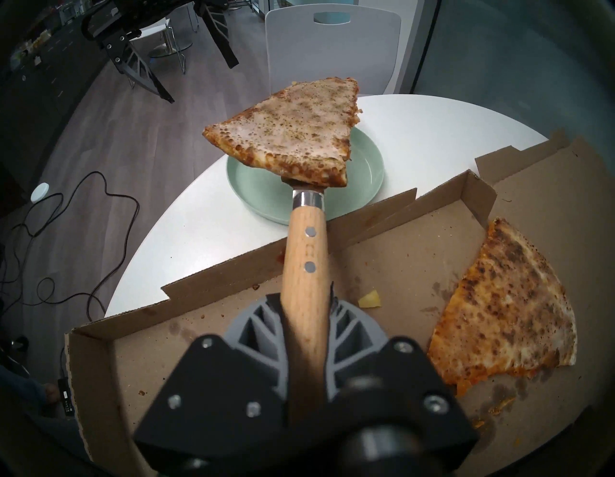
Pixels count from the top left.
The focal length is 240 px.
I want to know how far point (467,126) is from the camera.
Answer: 36 cm
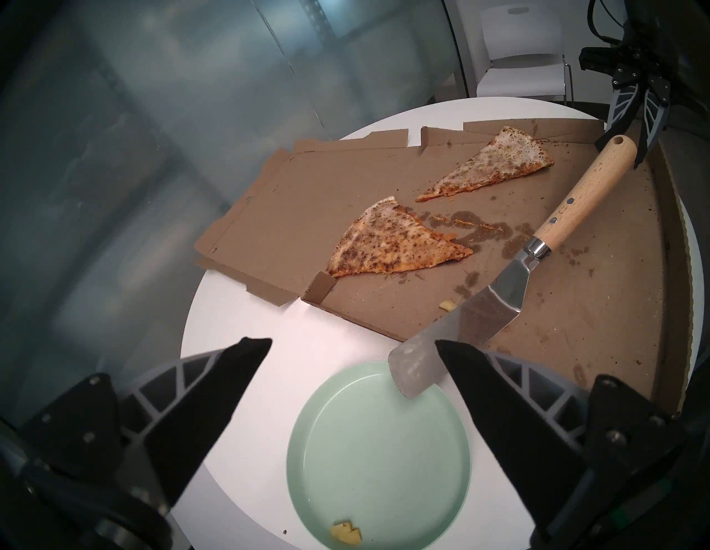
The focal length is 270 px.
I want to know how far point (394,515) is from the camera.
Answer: 21 cm
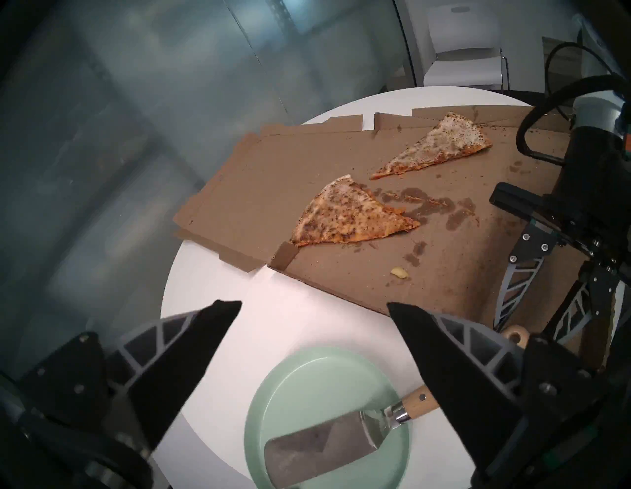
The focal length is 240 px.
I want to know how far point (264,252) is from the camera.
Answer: 46 cm
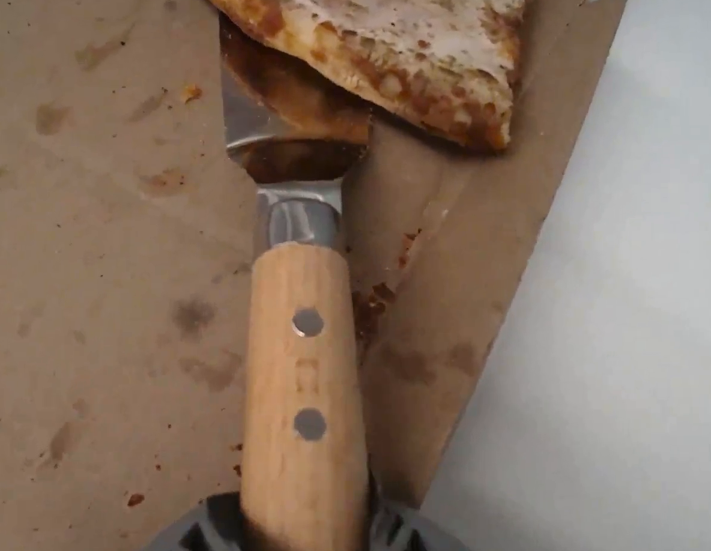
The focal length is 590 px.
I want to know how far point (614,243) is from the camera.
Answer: 18 cm
